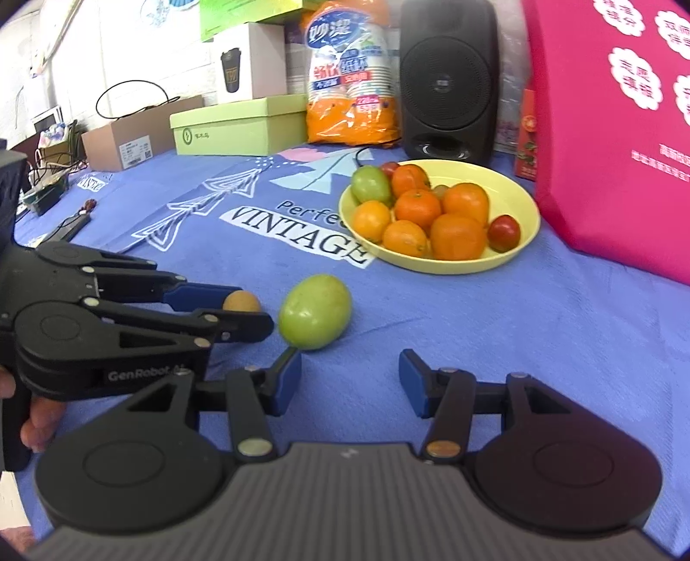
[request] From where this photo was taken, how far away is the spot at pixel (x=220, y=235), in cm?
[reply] approximately 28.6 cm
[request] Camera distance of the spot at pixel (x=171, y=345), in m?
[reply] approximately 0.117 m
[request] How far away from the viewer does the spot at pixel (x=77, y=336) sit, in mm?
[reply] approximately 86 mm
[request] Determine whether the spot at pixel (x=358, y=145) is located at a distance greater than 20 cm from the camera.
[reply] yes
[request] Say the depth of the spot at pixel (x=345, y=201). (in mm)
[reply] approximately 291 mm
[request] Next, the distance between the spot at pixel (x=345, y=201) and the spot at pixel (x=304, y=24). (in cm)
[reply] approximately 36.2 cm
